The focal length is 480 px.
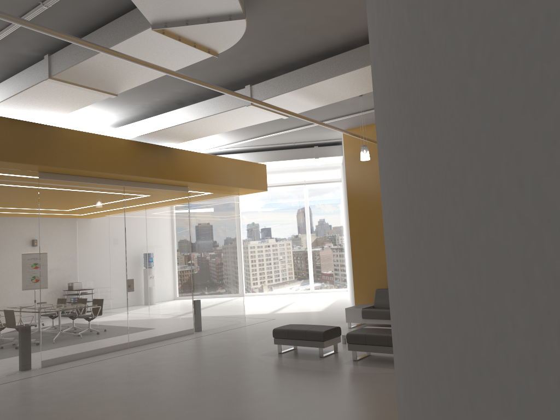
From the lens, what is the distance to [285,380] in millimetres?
6331

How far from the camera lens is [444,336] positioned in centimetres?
162

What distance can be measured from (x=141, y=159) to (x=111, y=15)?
4136 millimetres

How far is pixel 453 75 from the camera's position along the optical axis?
4.23 ft

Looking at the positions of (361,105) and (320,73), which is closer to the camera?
(320,73)

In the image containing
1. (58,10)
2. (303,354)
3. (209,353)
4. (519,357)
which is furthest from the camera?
(209,353)

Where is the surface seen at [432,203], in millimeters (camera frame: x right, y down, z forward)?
(526, -24, 1674)

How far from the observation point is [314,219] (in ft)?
64.4

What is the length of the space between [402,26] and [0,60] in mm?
6454

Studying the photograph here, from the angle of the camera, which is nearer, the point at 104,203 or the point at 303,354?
the point at 303,354

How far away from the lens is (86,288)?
8.80 m

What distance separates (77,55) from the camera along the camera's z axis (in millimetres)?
5948

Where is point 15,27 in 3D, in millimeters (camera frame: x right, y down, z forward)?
(-3105, -2137, 5684)

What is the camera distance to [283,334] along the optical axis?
313 inches

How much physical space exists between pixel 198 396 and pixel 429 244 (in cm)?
482

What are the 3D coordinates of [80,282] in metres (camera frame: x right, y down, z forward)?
(-3.59, 1.30, 8.72)

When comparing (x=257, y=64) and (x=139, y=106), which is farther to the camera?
(x=139, y=106)

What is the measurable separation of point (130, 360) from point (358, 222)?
579 centimetres

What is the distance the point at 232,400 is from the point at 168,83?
16.4 ft

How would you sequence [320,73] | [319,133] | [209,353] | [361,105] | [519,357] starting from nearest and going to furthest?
1. [519,357]
2. [320,73]
3. [209,353]
4. [361,105]
5. [319,133]

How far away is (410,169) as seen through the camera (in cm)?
207

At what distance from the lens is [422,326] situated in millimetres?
2054

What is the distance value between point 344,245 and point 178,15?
603 inches
